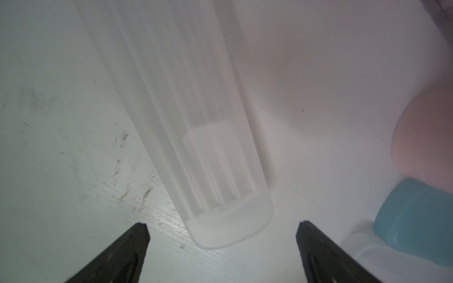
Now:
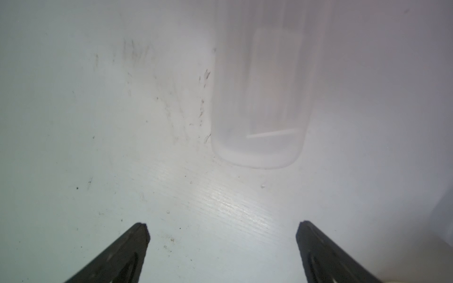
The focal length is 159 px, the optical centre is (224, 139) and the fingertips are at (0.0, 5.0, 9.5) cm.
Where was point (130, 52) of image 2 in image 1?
[29, 100]
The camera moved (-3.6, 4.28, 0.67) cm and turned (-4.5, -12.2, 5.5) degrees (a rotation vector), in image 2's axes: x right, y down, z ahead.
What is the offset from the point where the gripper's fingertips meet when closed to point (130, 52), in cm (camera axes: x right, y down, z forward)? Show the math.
Match in image 1: (29, 100)
Lens distortion: small
Without the rotation = (29, 100) rotated by (4.5, 12.2, -5.5) degrees = (92, 110)
Shift in y = 110 - 52 = 58 px
Pixels from centre = 110 - 139 = -29 px
Depth = (focal length * move down - pixels from centre * move ahead) / shift = (159 * 4.28 - (-29) * 0.67) / 58 = (680.52 - (-19.43)) / 58 = 699.95 / 58 = 12.1 cm
Right of the camera ~ -7.2 cm
Down from the camera ~ -6.2 cm
From the fingertips = (right, down, depth) - fingertips = (-7.2, -6.2, 12.1) - (0.0, 5.0, 9.5) = (-7.2, -11.2, 2.6) cm
Between the fingers? no
